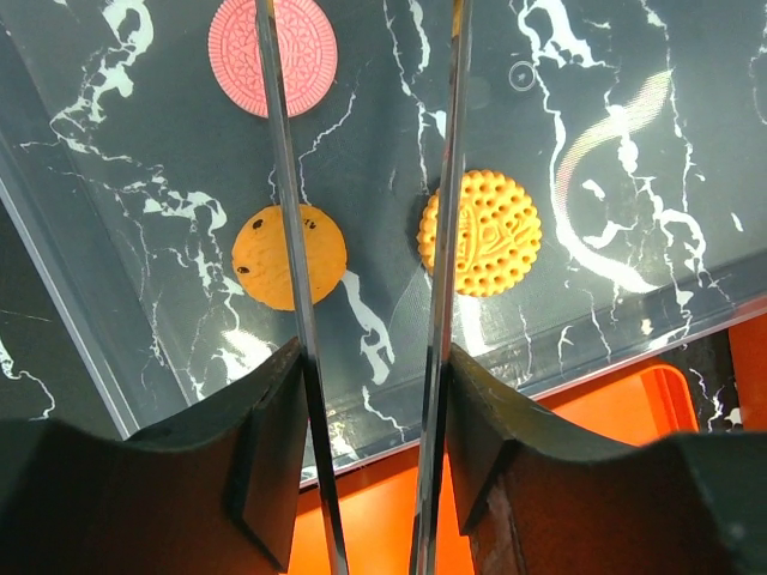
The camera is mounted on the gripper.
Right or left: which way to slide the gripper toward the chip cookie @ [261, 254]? Left
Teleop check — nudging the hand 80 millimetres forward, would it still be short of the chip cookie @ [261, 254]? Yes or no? No
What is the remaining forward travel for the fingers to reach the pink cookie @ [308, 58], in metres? About 0.090 metres
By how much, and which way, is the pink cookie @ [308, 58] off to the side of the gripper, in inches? 1.0 inches to the left
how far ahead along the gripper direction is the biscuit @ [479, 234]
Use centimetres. About 5.0 centimetres
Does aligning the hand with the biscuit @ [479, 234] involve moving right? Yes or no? Yes
